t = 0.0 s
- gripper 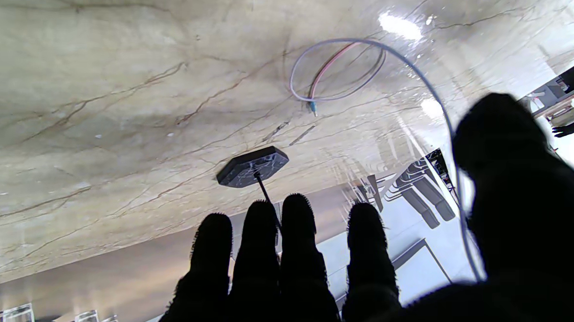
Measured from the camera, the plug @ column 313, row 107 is 287 mm away.
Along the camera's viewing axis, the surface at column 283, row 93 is 242 mm out.
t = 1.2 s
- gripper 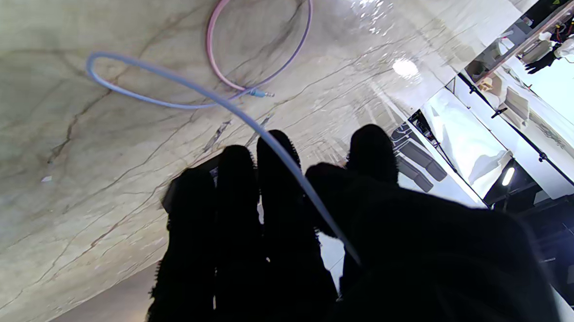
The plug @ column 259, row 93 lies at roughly 219 mm from the camera.
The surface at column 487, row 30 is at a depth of 539 mm.
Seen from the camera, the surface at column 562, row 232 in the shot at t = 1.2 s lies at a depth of 3134 mm.
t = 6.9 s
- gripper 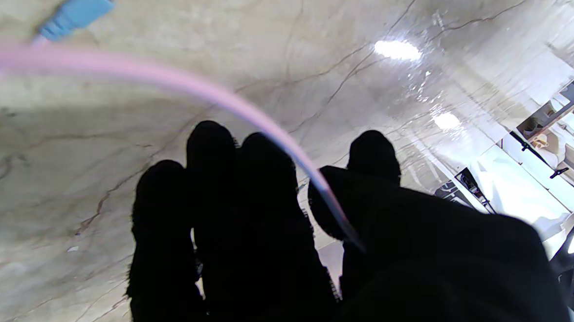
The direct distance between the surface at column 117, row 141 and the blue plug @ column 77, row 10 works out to 52 mm.
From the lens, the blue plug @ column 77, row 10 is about 74 mm away.
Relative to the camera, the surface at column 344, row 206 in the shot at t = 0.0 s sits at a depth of 878 mm.
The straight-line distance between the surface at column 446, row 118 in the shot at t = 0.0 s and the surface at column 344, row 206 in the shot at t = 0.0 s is 417 mm.
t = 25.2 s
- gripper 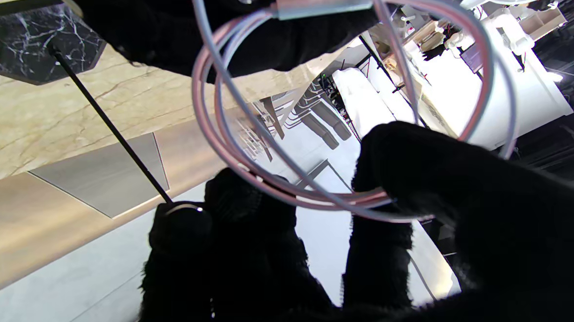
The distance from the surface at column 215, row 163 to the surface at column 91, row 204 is 271 mm.
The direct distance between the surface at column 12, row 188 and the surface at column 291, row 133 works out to 809 mm.
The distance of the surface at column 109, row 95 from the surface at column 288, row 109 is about 814 mm.
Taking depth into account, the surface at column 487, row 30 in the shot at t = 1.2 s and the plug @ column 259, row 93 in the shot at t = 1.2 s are 585 mm apart.
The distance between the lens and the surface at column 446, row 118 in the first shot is 585 mm.
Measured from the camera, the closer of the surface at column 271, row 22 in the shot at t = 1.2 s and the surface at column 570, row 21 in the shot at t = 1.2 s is the surface at column 271, row 22 in the shot at t = 1.2 s.
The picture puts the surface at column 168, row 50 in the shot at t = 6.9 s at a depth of 94 mm.
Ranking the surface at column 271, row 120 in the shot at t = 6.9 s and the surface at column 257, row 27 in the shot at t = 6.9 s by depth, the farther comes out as the surface at column 271, row 120 in the shot at t = 6.9 s.
